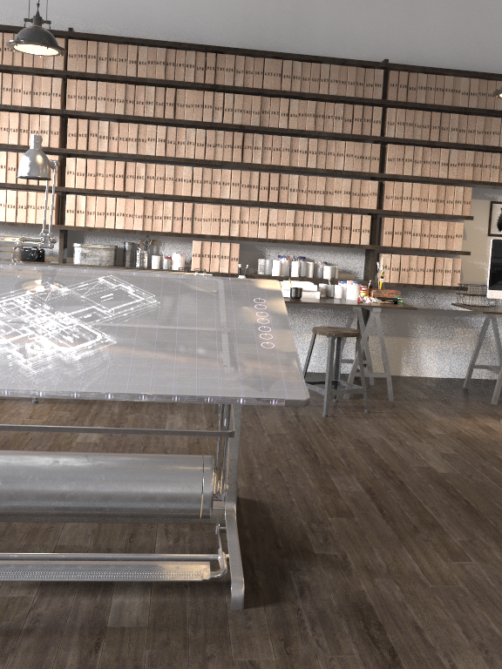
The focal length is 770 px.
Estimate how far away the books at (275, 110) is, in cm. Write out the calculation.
Opposite edges: (275, 97), (273, 127)
Actual span ≈ 22.4 cm
Span in pixels = √((275 − 273)² + (127 − 97)²) = 30 px
Depth = focal length × actual span / span in pixels = 770 × 22.4 / 30 = 574.9 cm
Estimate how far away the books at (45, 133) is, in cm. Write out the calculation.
Opposite edges: (44, 114), (44, 147)
Actual span ≈ 23.4 cm
Span in pixels = 147 − 114 = 33 px
Depth = focal length × actual span / span in pixels = 770 × 23.4 / 33 = 546.0 cm
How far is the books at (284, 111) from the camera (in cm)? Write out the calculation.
Opposite edges: (285, 98), (282, 128)
Actual span ≈ 22.8 cm
Span in pixels = √((285 − 282)² + (128 − 98)²) = 30 px
Depth = focal length × actual span / span in pixels = 770 × 22.8 / 30 = 585.2 cm
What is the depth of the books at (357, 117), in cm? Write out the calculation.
Opposite edges: (358, 104), (356, 134)
Actual span ≈ 22.7 cm
Span in pixels = √((358 − 356)² + (134 − 104)²) = 30 px
Depth = focal length × actual span / span in pixels = 770 × 22.7 / 30 = 582.6 cm
